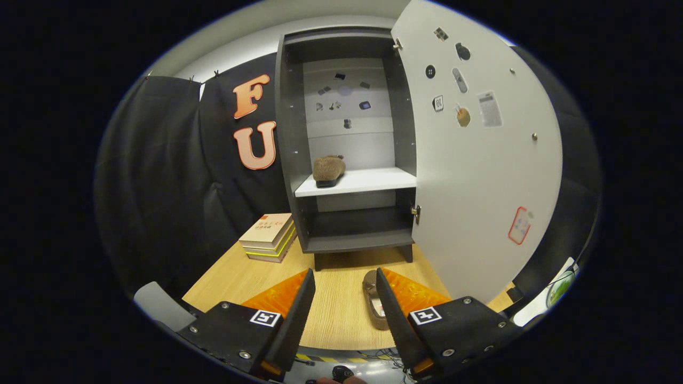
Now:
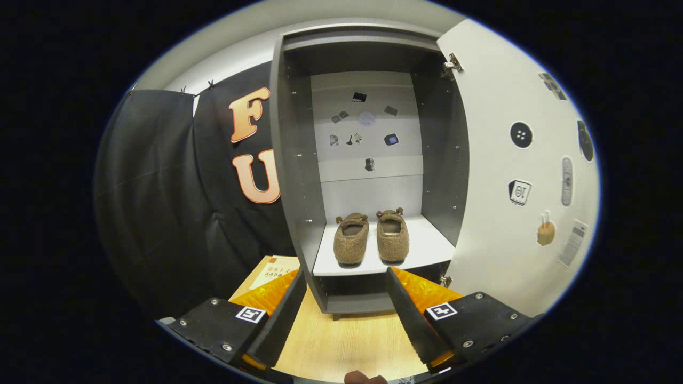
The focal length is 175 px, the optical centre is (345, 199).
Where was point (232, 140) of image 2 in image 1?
[235, 116]
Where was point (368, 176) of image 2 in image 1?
[347, 132]
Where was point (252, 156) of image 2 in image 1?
[252, 128]
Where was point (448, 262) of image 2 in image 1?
[414, 189]
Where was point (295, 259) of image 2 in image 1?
[288, 214]
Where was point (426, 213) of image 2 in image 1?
[399, 163]
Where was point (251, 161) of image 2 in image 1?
[250, 133]
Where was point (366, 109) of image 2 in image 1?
[344, 84]
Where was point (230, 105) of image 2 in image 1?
[234, 90]
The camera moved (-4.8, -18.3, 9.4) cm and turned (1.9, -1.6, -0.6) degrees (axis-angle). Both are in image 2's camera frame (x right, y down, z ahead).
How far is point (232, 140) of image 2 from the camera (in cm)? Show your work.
In image 1: (235, 116)
Lens distortion: too large to triangulate
Estimated depth ≈ 67.8 cm
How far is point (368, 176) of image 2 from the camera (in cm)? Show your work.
In image 1: (347, 132)
Lens distortion: too large to triangulate
Estimated depth ≈ 54.8 cm
